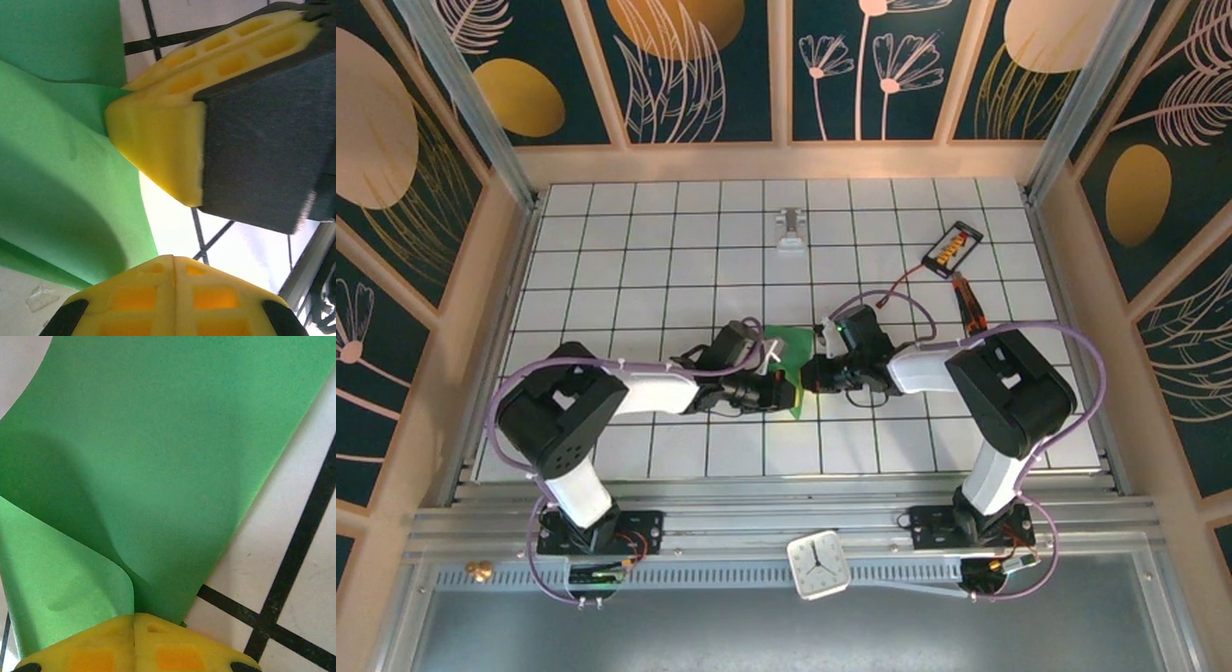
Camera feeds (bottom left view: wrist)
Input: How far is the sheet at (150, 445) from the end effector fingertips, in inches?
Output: 2.2 inches.
